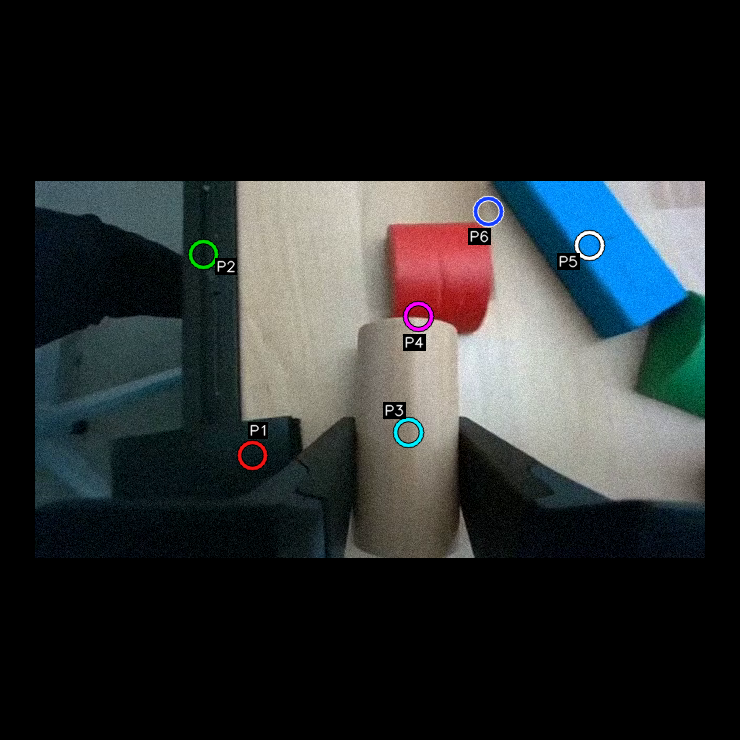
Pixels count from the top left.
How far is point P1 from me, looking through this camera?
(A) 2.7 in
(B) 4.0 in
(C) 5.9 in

B

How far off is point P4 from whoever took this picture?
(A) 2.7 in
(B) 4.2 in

B

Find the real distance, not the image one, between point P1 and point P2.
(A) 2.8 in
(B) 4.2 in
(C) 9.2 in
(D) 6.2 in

A

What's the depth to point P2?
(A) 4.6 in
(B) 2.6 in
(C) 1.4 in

A

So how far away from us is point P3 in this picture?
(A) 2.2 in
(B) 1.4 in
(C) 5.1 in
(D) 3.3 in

D

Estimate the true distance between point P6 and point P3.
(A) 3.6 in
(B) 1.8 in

A

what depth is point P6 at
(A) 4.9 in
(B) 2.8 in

A

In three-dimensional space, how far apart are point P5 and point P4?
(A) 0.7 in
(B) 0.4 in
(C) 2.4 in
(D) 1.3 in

C

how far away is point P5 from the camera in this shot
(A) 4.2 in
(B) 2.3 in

A

